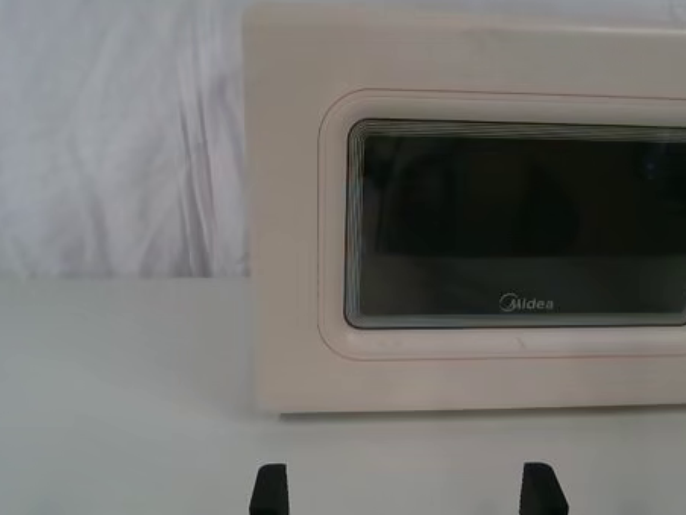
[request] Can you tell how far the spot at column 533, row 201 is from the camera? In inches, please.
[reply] 13.4
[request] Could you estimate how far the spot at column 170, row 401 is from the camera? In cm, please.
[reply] 42.1
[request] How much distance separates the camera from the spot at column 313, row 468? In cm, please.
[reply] 35.5
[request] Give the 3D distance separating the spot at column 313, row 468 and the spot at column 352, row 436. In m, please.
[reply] 0.037
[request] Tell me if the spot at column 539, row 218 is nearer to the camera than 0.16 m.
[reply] no
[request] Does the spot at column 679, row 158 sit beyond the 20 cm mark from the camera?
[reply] yes
